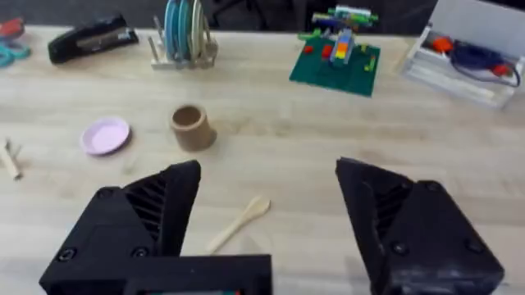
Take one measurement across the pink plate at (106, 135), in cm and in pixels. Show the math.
Real size ≈ 7.8 cm
Edge pixels: (85, 151), (125, 122)
Size in pixels = √((125 − 85)² + (151 − 122)²) = 49 px
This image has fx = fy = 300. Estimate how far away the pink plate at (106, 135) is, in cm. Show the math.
Depth = focal length × real size / size in pixels = 300 × 7.8 / 49 = 47.8 cm
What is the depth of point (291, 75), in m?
0.604
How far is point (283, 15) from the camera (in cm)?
232.6
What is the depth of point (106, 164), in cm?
48.0
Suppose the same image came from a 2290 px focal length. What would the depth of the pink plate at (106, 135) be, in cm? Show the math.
Depth = focal length × real size / size in pixels = 2290 × 7.8 / 49 = 364.5 cm
